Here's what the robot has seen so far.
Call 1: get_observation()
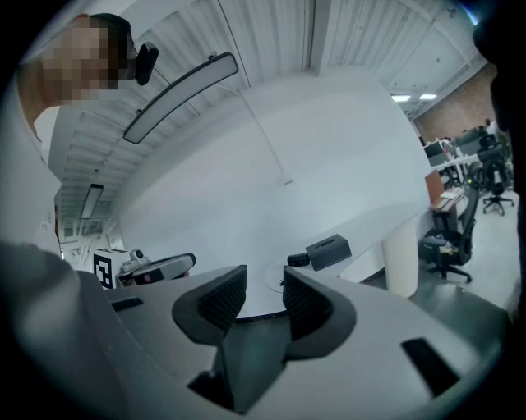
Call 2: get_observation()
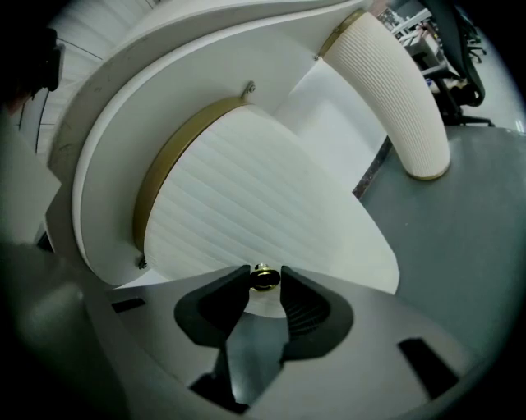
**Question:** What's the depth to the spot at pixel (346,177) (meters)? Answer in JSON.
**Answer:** {"estimate_m": 0.631}

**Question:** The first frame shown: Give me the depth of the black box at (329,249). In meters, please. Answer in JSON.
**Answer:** {"estimate_m": 0.533}

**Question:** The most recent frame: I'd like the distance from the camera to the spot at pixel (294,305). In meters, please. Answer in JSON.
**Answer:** {"estimate_m": 0.076}

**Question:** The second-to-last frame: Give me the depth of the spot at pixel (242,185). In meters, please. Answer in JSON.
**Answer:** {"estimate_m": 1.139}

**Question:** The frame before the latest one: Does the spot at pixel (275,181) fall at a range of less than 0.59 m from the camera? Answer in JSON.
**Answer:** {"estimate": false}

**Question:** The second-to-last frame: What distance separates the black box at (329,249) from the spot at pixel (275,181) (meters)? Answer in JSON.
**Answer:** {"estimate_m": 0.741}

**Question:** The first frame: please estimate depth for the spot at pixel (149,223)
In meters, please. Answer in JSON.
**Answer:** {"estimate_m": 1.356}

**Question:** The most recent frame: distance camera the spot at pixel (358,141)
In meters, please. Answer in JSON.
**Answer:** {"estimate_m": 0.569}

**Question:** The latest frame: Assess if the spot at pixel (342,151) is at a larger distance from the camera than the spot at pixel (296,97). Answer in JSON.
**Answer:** {"estimate": true}

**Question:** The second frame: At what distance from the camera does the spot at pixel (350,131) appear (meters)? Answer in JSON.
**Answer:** {"estimate_m": 0.552}

